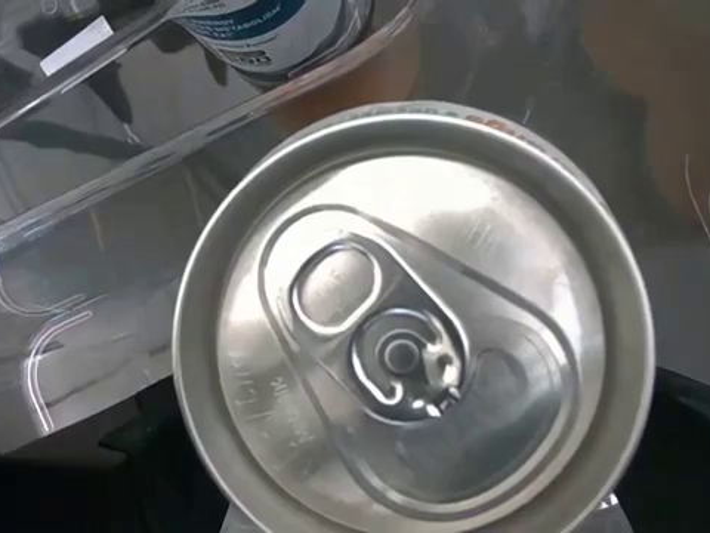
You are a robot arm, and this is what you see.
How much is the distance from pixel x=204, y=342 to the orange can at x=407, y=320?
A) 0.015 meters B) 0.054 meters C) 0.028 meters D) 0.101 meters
C
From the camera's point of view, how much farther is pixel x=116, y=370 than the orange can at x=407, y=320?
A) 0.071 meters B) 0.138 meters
B
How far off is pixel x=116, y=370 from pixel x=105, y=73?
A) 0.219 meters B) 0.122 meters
B
